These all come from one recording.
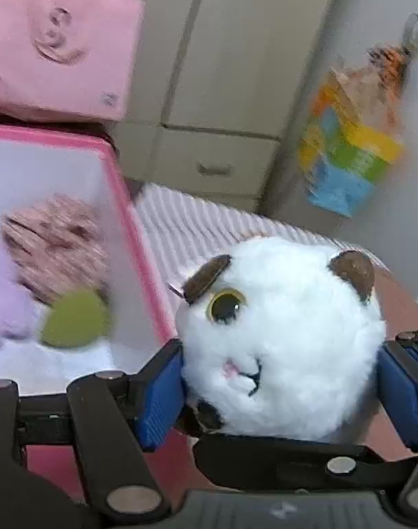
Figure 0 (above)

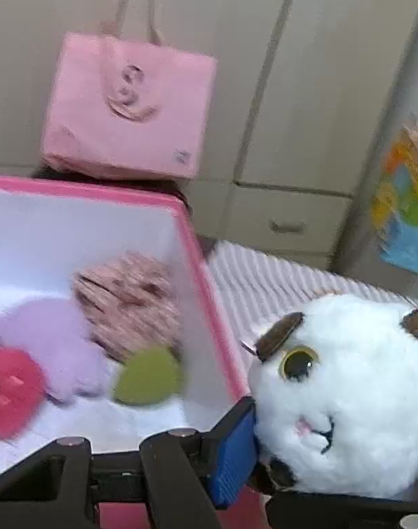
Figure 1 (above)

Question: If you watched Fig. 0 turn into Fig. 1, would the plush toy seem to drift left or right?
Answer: Right.

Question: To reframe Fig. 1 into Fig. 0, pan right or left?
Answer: Right.

